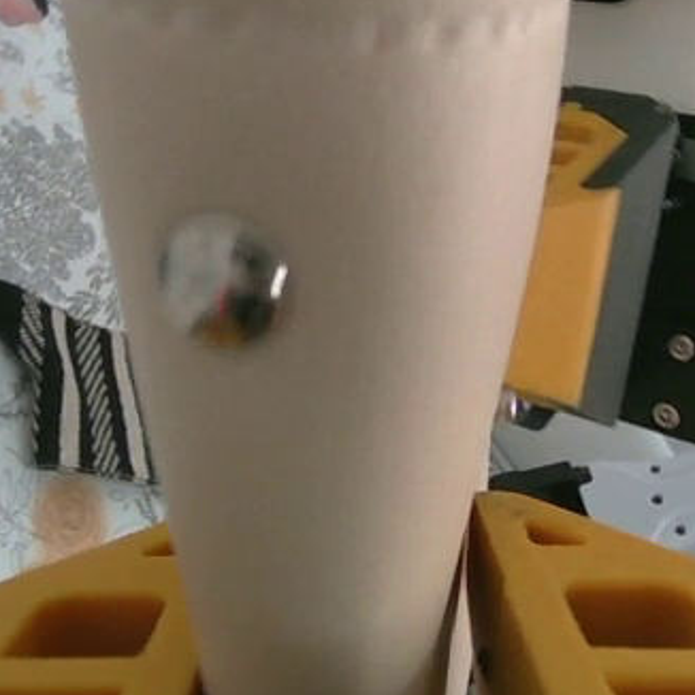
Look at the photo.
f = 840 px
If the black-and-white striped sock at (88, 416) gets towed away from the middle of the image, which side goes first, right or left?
left
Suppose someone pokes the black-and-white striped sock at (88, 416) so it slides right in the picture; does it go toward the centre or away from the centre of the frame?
toward the centre
